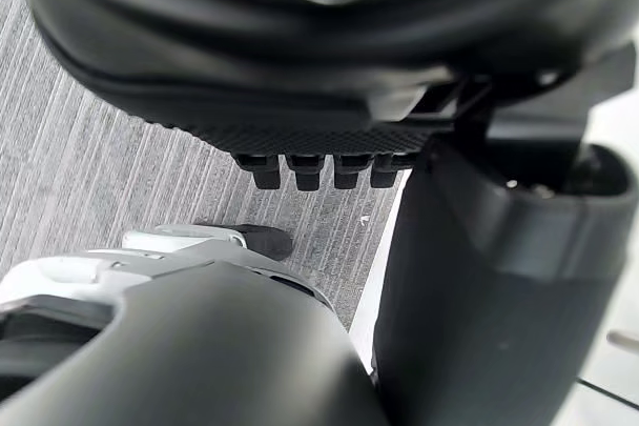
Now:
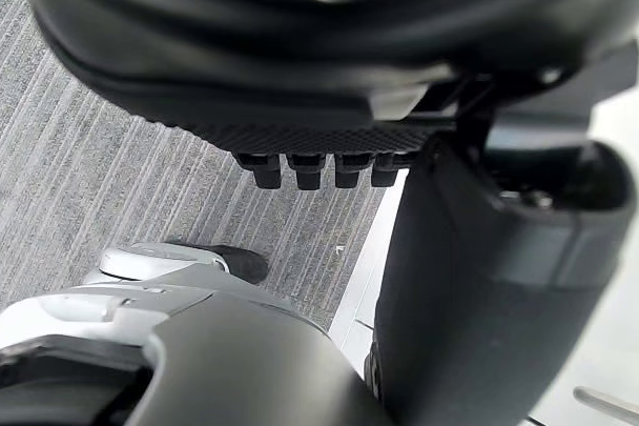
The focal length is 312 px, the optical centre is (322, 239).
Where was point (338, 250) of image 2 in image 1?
[363, 221]
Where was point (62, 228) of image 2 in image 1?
[99, 218]
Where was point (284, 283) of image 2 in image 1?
[310, 258]
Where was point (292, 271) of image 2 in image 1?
[318, 246]
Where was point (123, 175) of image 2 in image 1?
[148, 163]
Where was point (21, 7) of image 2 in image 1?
hidden
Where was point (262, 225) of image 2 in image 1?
[283, 201]
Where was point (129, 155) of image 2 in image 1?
[152, 143]
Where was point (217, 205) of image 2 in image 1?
[238, 185]
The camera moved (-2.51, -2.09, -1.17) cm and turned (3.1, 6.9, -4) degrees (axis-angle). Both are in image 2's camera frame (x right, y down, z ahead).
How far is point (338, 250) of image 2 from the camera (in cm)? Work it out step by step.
Match in image 1: (363, 221)
Lens distortion: small
Without the rotation = (363, 221) rotated by (-3.1, -6.9, 4) degrees = (326, 240)
Parallax in x = 326 - 338 = -12 px
Pixels from centre = 326 - 322 = 4 px
Depth = (focal length · move right - pixels from centre · move ahead) / parallax = (312 · (-2.51) - 4 · (-1.17)) / (-12) = (-783.12 - (-4.68)) / (-12) = -778.44 / (-12) = 64.9 cm
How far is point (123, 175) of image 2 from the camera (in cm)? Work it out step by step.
Match in image 1: (148, 163)
Lens distortion: small
Without the rotation = (148, 163) rotated by (-3.1, -6.9, 4) degrees = (104, 161)
Parallax in x = 104 - 123 = -19 px
Pixels from centre = 104 - 322 = -218 px
Depth = (focal length · move right - pixels from centre · move ahead) / parallax = (312 · (-2.51) - (-218) · (-1.17)) / (-19) = (-783.12 - 255.06) / (-19) = -1038.18 / (-19) = 54.6 cm
